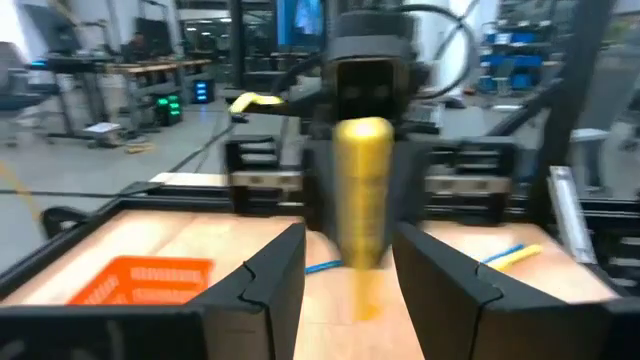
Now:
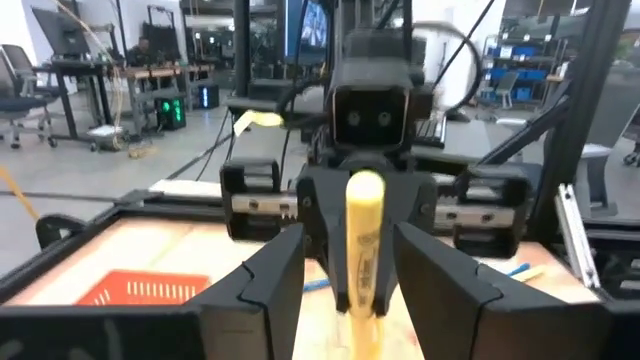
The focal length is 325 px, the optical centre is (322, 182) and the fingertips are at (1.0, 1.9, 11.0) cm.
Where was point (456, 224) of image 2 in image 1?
[452, 194]
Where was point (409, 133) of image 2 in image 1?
[405, 107]
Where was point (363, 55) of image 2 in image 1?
[358, 31]
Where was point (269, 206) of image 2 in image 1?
[270, 180]
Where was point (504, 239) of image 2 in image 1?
[495, 210]
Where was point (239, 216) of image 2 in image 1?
[241, 191]
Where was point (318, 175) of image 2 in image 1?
[318, 146]
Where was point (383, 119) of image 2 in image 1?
[380, 91]
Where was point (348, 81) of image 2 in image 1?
[345, 55]
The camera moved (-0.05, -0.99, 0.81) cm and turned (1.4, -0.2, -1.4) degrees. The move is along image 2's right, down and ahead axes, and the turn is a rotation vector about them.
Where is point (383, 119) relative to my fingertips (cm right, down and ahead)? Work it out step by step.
Same point in image 1: (380, 91)
Lens distortion: small, but the parallax is too slight for a reliable depth
Depth ≈ 20.0 cm
Right of the camera = (x - centre x) · depth / focal length = (383 - 322) · 20.0 / 325 = 3.8 cm
Down from the camera = (y - centre y) · depth / focal length = (119 - 182) · 20.0 / 325 = -3.9 cm
From the fingertips = (right, down, depth) - fingertips = (3.8, -3.9, 20.0) - (1.0, 1.9, 11.0) = (2.8, -5.8, 9.0) cm
Would closing now pinch that exact spot? no
